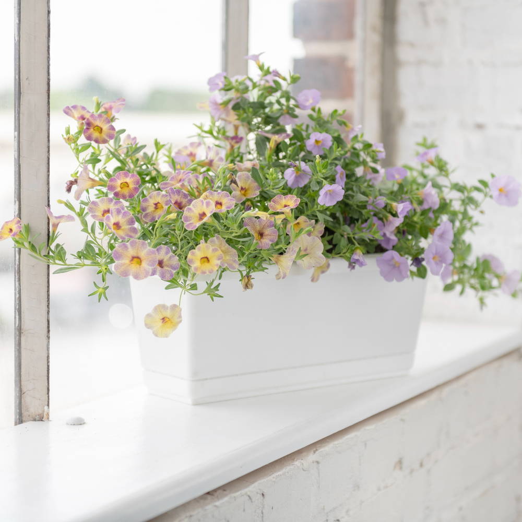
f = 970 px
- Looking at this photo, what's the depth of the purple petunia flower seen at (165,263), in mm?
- Roughly 775 mm.
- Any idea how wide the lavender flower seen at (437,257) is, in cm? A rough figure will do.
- It measures about 3 cm.
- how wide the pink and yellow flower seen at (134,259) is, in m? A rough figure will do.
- That'd be about 0.04 m.
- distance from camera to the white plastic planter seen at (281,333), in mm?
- 896 mm.
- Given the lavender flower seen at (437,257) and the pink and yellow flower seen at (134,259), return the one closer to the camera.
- That would be the pink and yellow flower.
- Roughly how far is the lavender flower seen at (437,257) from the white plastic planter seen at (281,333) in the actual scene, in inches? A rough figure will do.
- Somewhere around 6 in.
